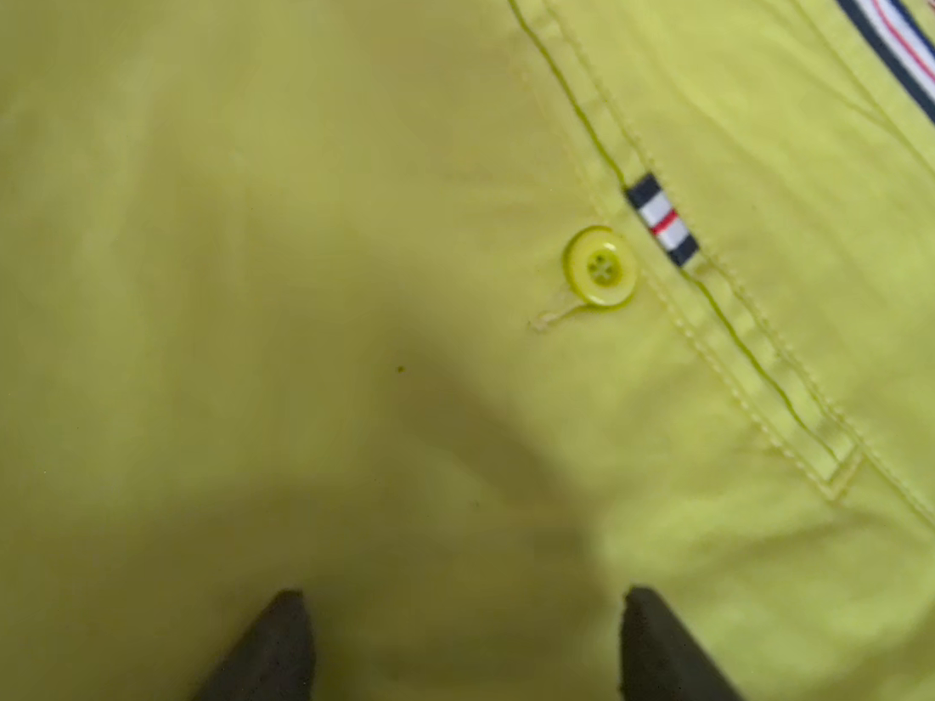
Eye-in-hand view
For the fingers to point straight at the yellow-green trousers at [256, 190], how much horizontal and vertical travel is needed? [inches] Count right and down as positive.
-1.5, -2.2
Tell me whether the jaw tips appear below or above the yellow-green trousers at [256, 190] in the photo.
below
